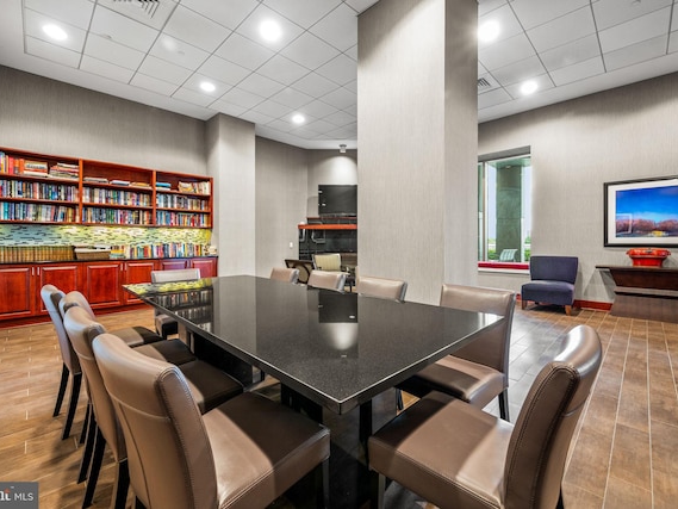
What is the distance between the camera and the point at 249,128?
6.36 m

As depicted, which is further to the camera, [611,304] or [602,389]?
[611,304]

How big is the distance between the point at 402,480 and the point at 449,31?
315 cm

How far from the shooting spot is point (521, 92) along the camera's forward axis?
203 inches

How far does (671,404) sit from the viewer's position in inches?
89.8

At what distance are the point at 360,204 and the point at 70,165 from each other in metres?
4.55

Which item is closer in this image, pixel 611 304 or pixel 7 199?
pixel 7 199

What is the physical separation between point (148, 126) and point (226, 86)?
181 cm

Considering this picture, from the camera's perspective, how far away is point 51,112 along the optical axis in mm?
4709

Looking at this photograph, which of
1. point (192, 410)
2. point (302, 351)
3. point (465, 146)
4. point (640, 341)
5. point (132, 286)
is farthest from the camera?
point (640, 341)

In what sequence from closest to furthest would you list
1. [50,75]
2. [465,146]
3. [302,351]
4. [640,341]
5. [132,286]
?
[302,351] < [132,286] < [465,146] < [640,341] < [50,75]

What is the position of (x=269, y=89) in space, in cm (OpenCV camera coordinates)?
(-108, -257, 505)

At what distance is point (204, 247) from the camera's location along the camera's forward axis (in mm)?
6172

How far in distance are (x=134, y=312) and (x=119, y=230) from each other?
1.45 meters

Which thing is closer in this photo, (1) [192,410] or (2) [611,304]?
(1) [192,410]

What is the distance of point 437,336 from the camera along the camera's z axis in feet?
4.04

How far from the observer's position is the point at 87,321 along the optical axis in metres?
1.17

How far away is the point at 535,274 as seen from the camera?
18.6 feet

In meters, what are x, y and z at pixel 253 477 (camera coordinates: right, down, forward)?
(-0.24, 0.62, 0.90)

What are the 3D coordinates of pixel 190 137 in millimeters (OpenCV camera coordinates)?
(-2844, -2229, 6155)

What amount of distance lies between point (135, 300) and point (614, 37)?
7.35 metres

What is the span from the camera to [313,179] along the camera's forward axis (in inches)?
333

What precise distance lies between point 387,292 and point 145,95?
5.44 meters
